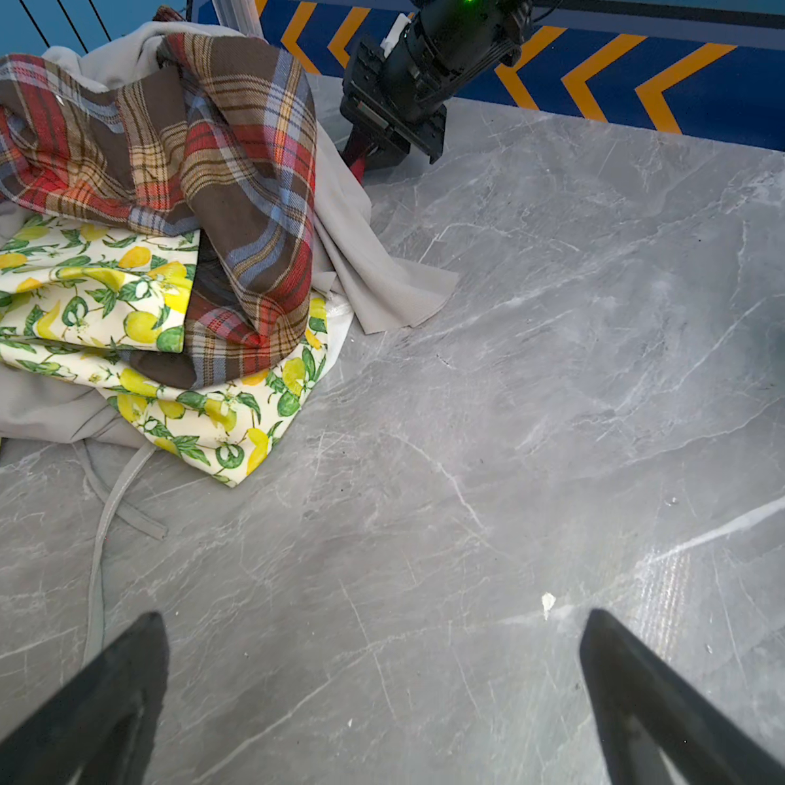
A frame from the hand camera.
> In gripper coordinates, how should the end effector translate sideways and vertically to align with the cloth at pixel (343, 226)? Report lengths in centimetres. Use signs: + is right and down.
[-2, -4]
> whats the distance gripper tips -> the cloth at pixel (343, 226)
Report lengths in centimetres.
30
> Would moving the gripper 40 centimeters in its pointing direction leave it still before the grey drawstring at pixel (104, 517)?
no
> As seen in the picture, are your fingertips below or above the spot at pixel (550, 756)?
above
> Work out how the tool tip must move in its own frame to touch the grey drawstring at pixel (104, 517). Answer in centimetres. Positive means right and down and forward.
[-18, 12, 17]
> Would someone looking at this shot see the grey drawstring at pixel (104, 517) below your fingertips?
no
